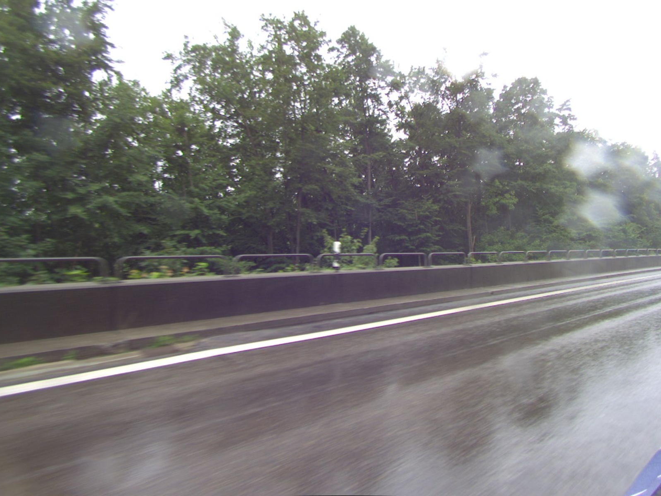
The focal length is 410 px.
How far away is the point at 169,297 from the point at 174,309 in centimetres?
22

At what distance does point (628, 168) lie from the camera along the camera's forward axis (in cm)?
5478

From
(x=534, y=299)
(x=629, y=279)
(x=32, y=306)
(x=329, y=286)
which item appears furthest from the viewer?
(x=629, y=279)

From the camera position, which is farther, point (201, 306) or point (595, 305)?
point (595, 305)

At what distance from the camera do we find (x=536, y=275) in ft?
50.5

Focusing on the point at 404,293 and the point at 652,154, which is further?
the point at 652,154

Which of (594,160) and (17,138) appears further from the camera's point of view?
(594,160)

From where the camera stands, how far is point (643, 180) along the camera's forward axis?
54600mm

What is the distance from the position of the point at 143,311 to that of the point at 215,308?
1.22m

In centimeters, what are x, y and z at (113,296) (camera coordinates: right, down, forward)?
(-334, 72, 647)

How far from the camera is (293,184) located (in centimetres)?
2446

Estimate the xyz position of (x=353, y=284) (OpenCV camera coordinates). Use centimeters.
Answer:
(54, 83, 963)

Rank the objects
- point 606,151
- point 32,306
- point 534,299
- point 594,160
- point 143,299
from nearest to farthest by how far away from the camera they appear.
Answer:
point 32,306
point 143,299
point 534,299
point 594,160
point 606,151

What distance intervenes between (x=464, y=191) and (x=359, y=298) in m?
26.6

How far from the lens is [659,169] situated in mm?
62756

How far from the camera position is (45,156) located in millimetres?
15767

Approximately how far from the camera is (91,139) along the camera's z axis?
63.7 ft

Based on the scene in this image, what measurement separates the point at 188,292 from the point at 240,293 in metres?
0.98

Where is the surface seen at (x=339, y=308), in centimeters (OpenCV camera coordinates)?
(20, 121, 855)

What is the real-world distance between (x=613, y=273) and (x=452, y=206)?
2180cm

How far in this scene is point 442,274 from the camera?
465 inches

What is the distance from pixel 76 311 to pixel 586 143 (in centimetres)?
5731

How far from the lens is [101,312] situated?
6.38 metres
